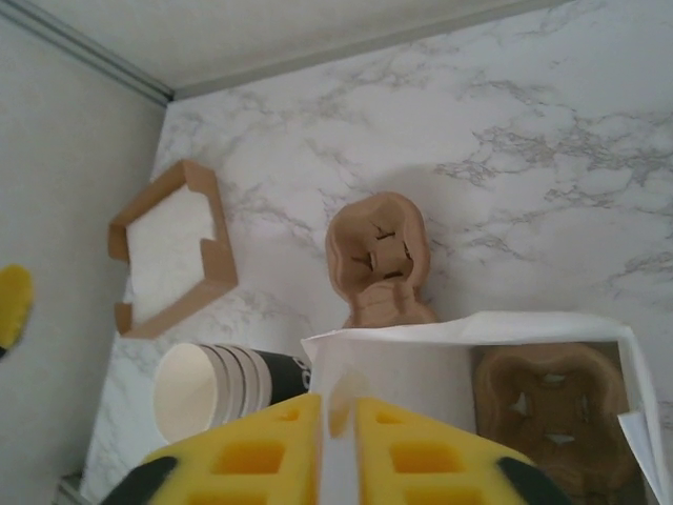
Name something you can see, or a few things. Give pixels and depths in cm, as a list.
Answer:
- tan cup carrier [547,405]: 34.3 cm

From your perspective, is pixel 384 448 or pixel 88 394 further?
pixel 88 394

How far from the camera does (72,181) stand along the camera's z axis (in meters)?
0.70

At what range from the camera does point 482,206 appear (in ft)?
1.35

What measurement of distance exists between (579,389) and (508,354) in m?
0.07

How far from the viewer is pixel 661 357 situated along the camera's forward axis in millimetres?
311

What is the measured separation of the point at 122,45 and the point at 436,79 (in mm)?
535

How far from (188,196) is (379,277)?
365 millimetres

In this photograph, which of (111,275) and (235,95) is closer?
(235,95)

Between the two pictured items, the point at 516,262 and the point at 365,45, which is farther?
the point at 365,45

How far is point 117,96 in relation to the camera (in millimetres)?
753

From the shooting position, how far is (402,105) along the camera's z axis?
48.7 cm

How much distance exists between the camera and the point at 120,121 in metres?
0.76

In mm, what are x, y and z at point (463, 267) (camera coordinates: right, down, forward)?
(125, 12, 409)

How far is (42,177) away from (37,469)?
1.600 ft

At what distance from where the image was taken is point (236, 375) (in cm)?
36.2

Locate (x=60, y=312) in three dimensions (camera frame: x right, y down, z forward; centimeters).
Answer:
(-47.0, 9.7, 69.9)

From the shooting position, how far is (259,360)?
39.8cm
